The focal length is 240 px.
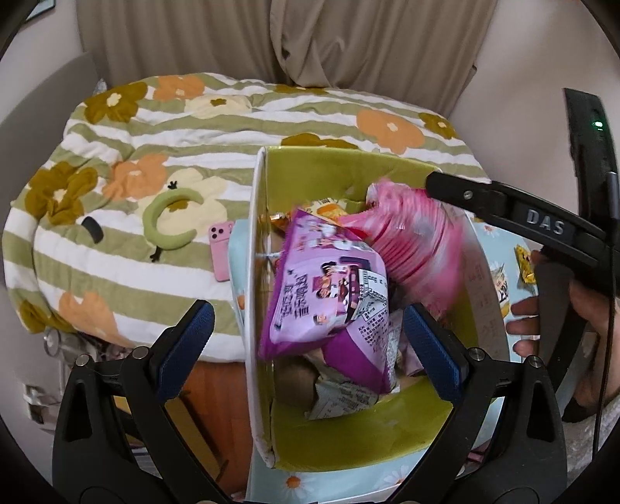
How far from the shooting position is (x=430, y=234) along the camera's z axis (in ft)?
0.624

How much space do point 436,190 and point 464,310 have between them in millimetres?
186

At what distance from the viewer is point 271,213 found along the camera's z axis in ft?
0.972

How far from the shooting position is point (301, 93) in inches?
34.67

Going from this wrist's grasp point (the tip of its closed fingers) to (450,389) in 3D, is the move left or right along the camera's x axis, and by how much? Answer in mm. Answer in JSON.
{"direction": "right", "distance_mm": 51}

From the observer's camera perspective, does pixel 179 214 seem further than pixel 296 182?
Yes

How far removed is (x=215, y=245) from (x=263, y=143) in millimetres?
375

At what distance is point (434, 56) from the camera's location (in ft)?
2.781

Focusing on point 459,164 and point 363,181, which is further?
point 459,164

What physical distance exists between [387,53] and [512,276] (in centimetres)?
115.6

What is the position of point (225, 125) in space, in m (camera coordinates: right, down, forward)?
(-0.276, -0.379, 0.690)

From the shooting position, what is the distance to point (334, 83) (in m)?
0.982

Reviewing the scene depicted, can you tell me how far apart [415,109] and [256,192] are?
1.212 meters

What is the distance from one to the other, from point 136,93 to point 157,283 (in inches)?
30.56

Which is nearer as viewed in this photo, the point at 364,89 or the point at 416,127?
the point at 416,127

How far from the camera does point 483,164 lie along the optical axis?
0.942 meters

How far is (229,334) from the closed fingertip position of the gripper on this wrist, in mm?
383

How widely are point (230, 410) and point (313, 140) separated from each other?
100.0 centimetres

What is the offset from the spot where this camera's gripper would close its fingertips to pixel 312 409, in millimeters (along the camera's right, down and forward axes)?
(4, 125, 52)

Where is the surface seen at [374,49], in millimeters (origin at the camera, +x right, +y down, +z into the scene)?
(329, -957, 875)

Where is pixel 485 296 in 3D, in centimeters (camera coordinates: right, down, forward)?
(19.2, 6.1, 20.0)

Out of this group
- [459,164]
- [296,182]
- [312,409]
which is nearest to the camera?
[312,409]

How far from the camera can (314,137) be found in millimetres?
736

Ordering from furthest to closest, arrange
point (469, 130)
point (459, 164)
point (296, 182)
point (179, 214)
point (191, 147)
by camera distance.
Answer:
point (469, 130)
point (459, 164)
point (191, 147)
point (179, 214)
point (296, 182)

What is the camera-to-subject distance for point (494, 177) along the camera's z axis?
2.885ft

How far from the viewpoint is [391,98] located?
112.0cm

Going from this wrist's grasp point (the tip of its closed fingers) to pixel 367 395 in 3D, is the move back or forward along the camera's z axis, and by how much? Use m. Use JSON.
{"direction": "forward", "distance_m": 0.042}
